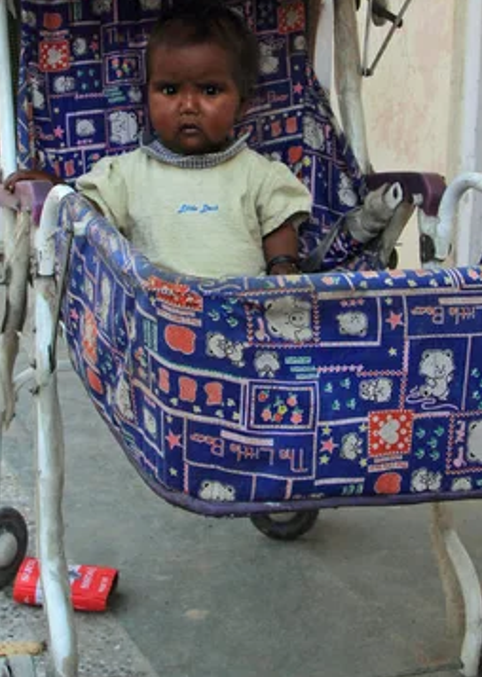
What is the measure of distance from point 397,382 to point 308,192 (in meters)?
1.05

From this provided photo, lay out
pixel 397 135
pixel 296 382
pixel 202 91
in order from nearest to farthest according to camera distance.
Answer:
pixel 296 382
pixel 202 91
pixel 397 135

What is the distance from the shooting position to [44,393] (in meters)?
2.65

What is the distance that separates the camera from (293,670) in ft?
9.76

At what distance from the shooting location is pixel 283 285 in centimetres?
211

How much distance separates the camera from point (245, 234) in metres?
3.09

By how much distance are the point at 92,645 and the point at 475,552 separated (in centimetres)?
108

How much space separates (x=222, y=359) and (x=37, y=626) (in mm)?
1254

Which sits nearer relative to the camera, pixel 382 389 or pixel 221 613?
pixel 382 389

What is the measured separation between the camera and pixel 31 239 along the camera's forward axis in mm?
2967

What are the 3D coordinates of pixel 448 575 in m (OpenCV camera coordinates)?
(0.42, 0.48, 2.86)

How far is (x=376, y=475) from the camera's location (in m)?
2.24

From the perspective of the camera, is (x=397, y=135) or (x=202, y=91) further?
(x=397, y=135)

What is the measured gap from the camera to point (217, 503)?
7.27 feet

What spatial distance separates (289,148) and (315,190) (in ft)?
0.41

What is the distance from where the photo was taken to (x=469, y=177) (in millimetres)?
2987

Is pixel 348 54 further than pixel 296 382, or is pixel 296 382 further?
pixel 348 54

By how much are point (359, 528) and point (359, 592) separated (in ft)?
1.23

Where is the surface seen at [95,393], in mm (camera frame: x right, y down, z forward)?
(-263, 99, 2540)

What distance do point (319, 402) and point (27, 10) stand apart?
1.53 metres

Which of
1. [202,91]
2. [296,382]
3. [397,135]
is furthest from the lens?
[397,135]

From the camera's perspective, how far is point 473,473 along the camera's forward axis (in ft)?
7.53

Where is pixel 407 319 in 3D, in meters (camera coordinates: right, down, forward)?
(0.26, -0.03, 2.18)
